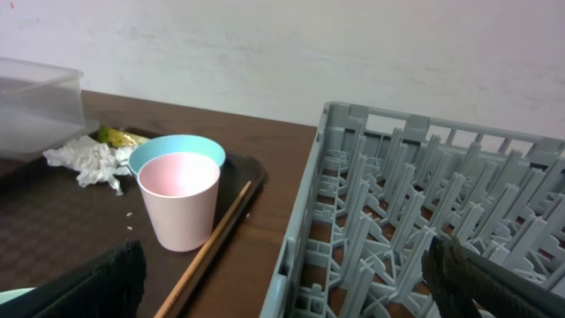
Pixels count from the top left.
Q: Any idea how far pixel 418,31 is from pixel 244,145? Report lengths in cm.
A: 36.9 centimetres
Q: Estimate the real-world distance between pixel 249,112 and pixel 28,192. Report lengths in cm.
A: 40.0 centimetres
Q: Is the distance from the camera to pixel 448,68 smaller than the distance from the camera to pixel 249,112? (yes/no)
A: yes
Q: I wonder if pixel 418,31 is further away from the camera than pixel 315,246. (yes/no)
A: yes
